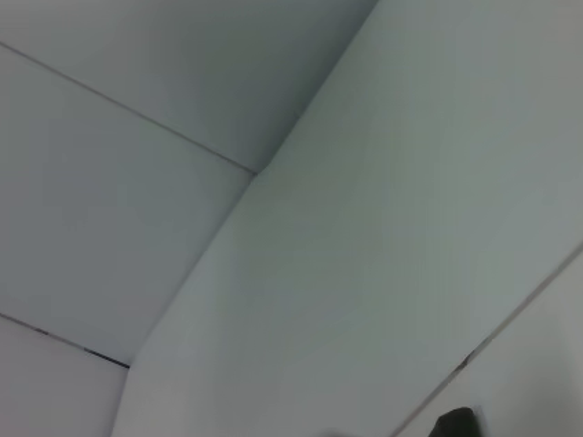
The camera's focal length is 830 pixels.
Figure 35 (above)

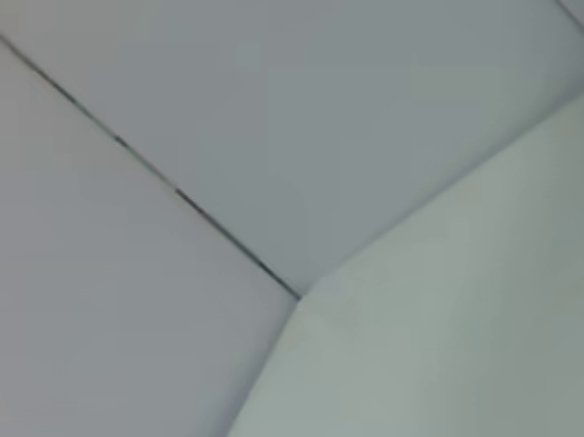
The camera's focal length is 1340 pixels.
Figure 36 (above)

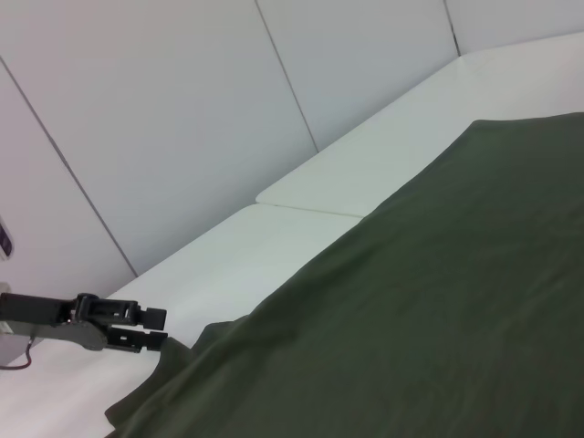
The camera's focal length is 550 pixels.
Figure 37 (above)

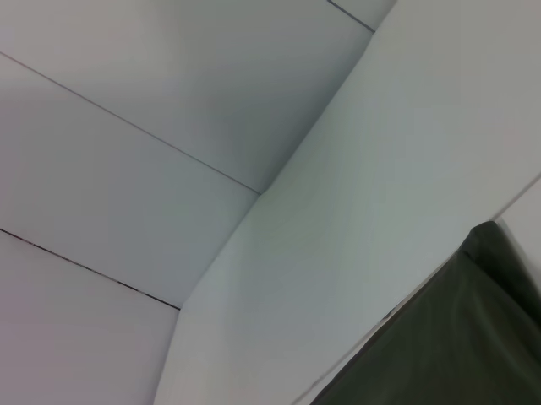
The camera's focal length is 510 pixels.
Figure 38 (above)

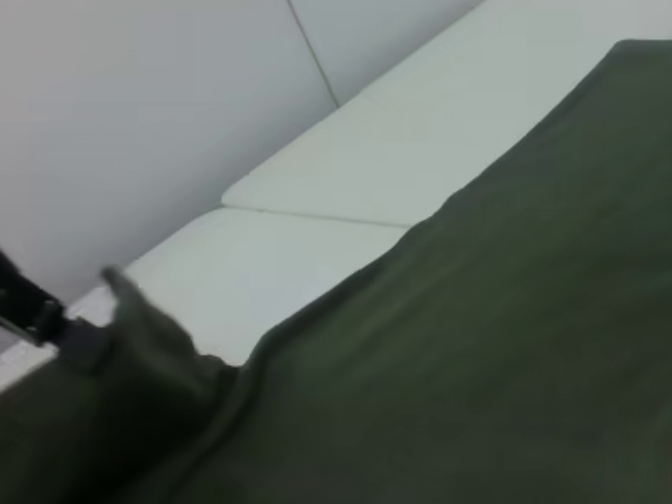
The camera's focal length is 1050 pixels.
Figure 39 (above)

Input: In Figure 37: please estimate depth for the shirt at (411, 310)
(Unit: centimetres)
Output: Relative to the camera, the shirt at (411, 310) sits at a depth of 48.4 cm.
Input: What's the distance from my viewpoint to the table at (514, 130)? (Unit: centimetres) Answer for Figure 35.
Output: Looking through the camera, the table at (514, 130) is about 50.9 cm away.
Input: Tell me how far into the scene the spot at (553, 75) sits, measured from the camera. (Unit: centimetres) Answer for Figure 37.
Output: The depth of the spot at (553, 75) is 85.4 cm.
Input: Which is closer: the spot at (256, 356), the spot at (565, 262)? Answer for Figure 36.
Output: Between the spot at (256, 356) and the spot at (565, 262), the lens is nearest to the spot at (565, 262).
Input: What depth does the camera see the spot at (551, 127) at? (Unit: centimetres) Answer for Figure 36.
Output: Relative to the camera, the spot at (551, 127) sits at a depth of 105.1 cm.
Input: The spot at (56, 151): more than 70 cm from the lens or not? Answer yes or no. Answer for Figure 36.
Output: yes
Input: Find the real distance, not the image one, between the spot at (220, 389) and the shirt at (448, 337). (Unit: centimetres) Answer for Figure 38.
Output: The direct distance between the spot at (220, 389) and the shirt at (448, 337) works out to 47.7 cm.
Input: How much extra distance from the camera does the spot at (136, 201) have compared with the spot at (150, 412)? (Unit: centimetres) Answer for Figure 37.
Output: The spot at (136, 201) is more remote from the camera than the spot at (150, 412) by 39.6 cm.
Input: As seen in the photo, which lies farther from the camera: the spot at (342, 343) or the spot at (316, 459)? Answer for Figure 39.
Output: As for the spot at (342, 343) and the spot at (316, 459), the farther away is the spot at (342, 343).
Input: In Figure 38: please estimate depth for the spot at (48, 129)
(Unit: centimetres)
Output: The range from the camera to the spot at (48, 129) is 100.3 cm.
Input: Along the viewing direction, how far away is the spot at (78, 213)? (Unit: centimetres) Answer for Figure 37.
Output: The depth of the spot at (78, 213) is 85.8 cm.
